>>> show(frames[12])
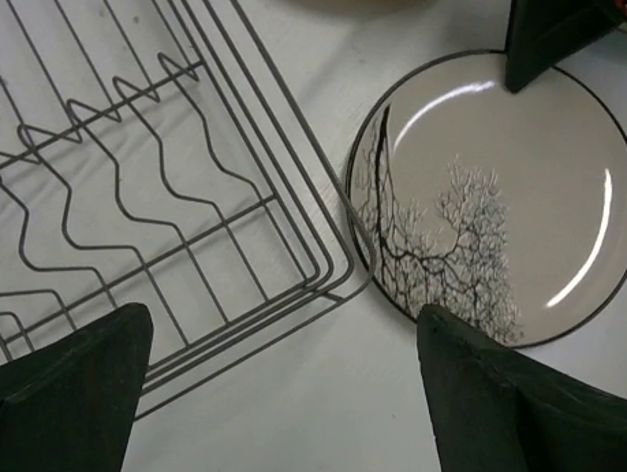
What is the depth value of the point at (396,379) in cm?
Around 37.4 cm.
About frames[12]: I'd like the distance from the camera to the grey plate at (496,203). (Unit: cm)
The grey plate at (496,203) sits about 39.7 cm away.
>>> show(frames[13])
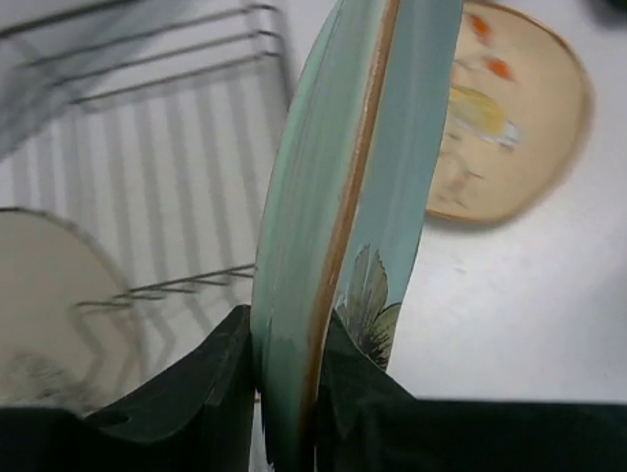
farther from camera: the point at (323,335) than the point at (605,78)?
no
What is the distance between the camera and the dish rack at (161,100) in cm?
That's 51.3 cm.
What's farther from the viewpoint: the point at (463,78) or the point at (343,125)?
My answer is the point at (463,78).
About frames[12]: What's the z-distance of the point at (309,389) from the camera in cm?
36.9 cm.
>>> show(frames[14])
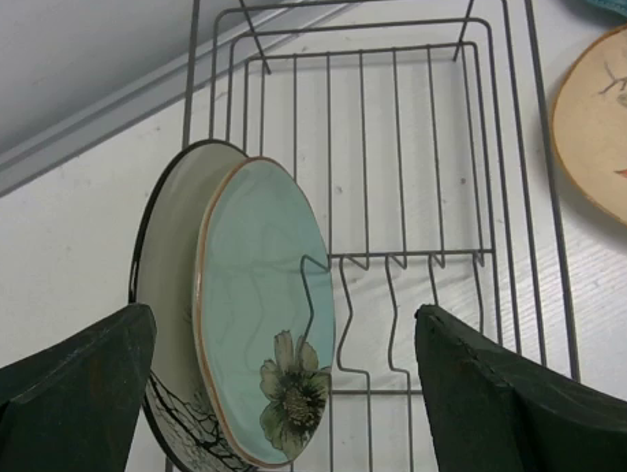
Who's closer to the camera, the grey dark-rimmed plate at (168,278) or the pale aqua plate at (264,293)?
That would be the grey dark-rimmed plate.
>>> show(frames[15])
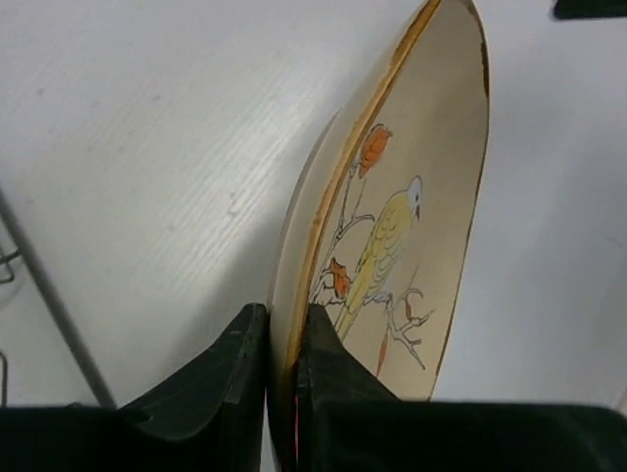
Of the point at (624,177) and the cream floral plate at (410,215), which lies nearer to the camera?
The nearer one is the cream floral plate at (410,215).
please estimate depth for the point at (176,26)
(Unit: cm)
It's about 36.7 cm away.
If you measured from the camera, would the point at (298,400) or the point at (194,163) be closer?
The point at (298,400) sits closer.
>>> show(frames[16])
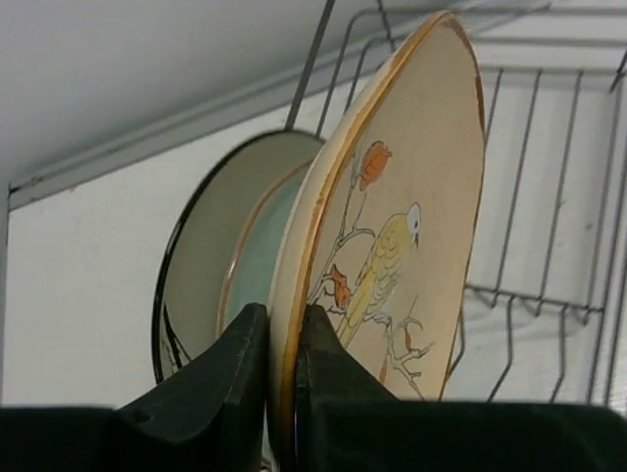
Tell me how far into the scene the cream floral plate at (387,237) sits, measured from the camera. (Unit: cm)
Around 20.0 cm.
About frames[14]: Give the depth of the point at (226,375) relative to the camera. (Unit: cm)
Around 27.5 cm.
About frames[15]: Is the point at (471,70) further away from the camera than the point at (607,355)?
no
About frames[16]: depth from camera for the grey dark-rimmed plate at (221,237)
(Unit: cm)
Depth: 26.4 cm.
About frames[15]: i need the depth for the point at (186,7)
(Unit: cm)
I'd estimate 37.0 cm.
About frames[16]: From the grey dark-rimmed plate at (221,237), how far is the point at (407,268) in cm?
The distance is about 9.6 cm.
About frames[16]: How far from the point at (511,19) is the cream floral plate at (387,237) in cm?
About 37.7 cm apart.
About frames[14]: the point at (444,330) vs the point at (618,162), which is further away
the point at (618,162)
